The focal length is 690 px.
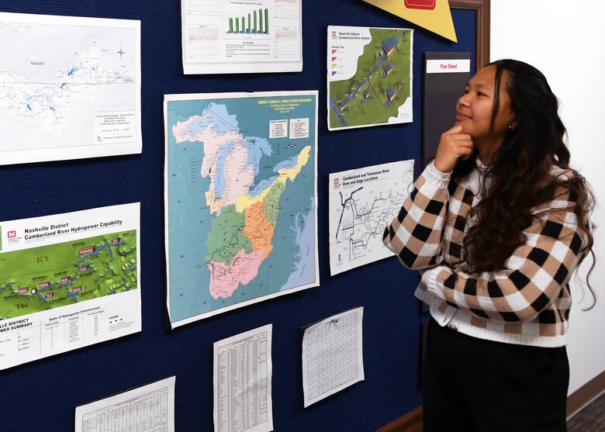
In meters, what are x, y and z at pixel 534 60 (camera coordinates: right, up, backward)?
(0.97, 0.65, -2.87)

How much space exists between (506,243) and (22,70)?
1129 mm

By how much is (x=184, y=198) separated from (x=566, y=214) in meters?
0.95

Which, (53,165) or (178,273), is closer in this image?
(53,165)

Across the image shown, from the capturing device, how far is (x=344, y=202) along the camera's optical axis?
7.48 ft

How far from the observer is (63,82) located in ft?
5.05

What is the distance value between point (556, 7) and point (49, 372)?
246 centimetres

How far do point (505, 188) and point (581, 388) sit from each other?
2099 mm

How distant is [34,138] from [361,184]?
3.74 feet

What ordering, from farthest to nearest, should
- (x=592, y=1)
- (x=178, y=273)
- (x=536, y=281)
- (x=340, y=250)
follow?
1. (x=592, y=1)
2. (x=340, y=250)
3. (x=178, y=273)
4. (x=536, y=281)

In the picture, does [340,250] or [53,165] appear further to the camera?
[340,250]

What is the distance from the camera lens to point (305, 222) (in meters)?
2.16

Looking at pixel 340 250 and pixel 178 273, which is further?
pixel 340 250

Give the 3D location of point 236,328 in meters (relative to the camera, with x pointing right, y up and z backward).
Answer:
(-0.19, -0.33, -2.02)

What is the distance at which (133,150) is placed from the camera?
1.69 meters

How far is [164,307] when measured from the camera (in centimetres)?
183

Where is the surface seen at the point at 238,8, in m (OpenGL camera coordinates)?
(-0.17, 0.56, -1.86)

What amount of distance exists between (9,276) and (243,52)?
0.85 m

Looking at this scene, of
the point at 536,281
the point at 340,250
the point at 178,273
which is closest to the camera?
the point at 536,281

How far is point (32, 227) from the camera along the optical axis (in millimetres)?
1535

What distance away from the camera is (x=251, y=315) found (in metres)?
2.06

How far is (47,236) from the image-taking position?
1560mm

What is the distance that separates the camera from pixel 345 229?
90.7 inches
